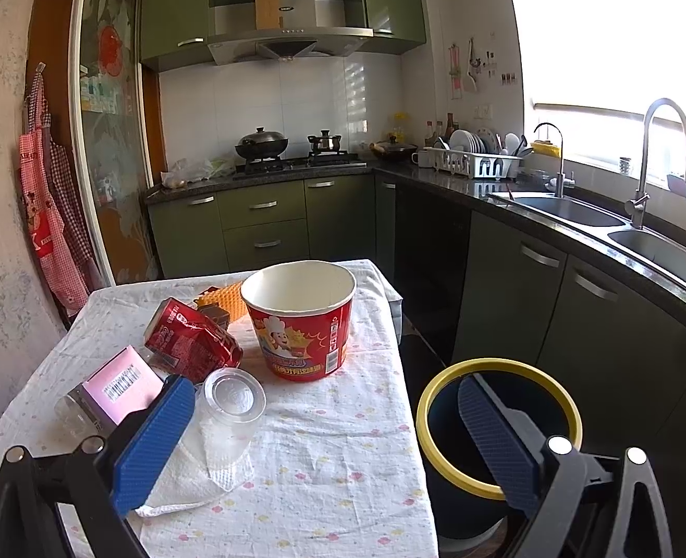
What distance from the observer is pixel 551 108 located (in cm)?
106.7

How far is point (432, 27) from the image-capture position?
1.50m

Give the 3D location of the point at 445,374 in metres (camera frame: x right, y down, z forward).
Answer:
(0.147, 0.134, 0.425)

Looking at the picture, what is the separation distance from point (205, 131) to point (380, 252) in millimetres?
1391

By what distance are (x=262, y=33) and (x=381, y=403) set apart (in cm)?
183.7

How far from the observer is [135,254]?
132.7 centimetres

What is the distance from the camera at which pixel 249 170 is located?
175.6 centimetres

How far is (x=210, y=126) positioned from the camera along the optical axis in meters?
1.82

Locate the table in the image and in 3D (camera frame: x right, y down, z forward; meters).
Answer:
(330, 495), at (-0.009, 0.188, 0.233)

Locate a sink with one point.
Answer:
[663, 255]

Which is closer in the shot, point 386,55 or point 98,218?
point 98,218

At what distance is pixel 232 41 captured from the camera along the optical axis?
1.30 meters

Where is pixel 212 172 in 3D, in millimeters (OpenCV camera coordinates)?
(-797, -667, 1797)

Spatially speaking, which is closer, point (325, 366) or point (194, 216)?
point (325, 366)

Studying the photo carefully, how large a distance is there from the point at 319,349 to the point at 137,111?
1.85 metres

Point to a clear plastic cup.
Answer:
(233, 409)

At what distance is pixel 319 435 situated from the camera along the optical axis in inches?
11.65

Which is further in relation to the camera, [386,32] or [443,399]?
[386,32]

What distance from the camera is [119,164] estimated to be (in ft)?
3.89

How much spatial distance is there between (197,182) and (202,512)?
1842mm

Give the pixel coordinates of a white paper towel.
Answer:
(194, 474)
